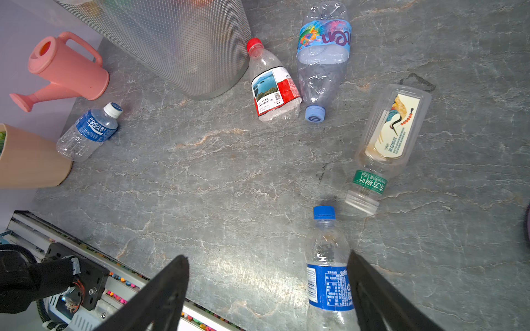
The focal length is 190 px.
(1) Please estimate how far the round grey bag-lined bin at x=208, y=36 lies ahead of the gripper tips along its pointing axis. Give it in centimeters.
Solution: about 27.6 centimeters
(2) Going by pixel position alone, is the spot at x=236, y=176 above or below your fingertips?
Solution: above
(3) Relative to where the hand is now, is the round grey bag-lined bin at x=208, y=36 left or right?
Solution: left
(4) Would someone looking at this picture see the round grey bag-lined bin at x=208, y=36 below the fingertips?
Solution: no
